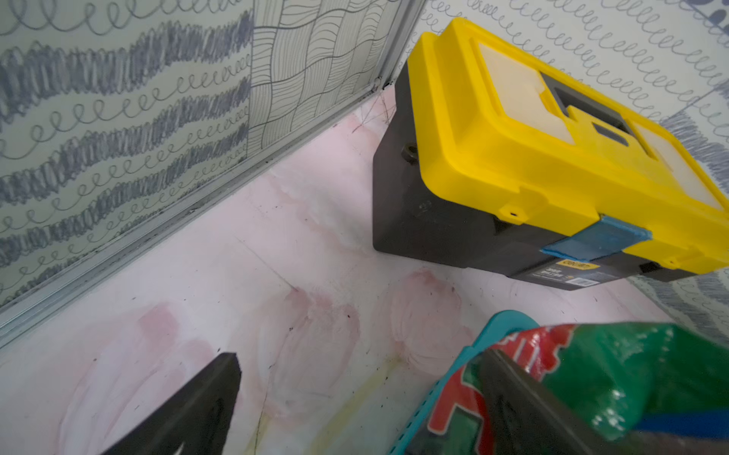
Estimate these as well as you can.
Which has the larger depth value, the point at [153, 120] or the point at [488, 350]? point at [153, 120]
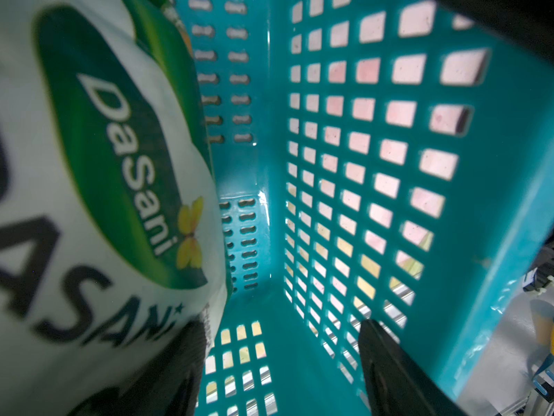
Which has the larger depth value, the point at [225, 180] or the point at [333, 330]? point at [225, 180]
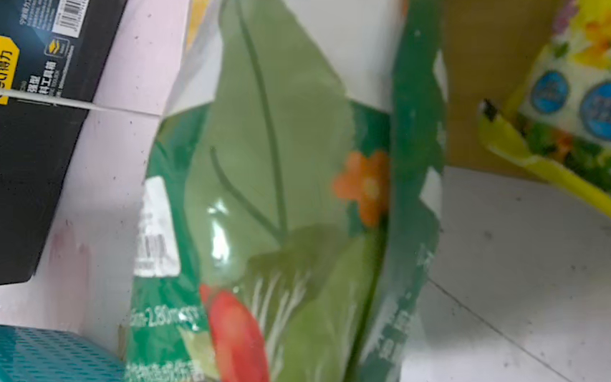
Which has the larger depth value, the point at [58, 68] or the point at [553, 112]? point at [58, 68]
